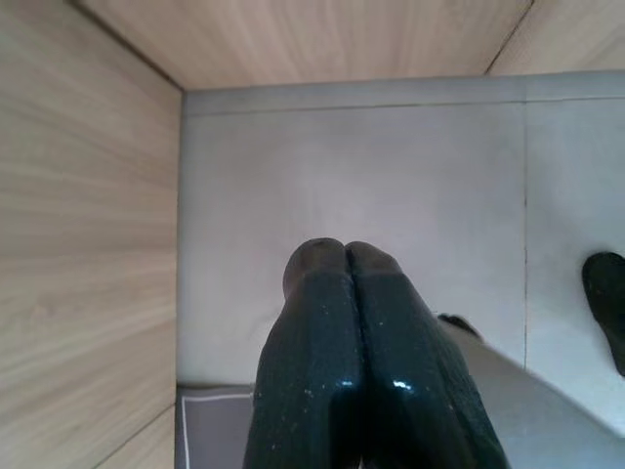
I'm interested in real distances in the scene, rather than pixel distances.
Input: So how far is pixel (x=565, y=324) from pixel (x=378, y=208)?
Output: about 0.331 m
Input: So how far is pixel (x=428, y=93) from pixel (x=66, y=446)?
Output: about 0.653 m
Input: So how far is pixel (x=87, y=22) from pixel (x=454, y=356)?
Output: about 0.531 m
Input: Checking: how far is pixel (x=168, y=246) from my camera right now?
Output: about 0.630 m
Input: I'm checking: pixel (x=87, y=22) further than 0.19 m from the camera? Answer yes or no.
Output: yes
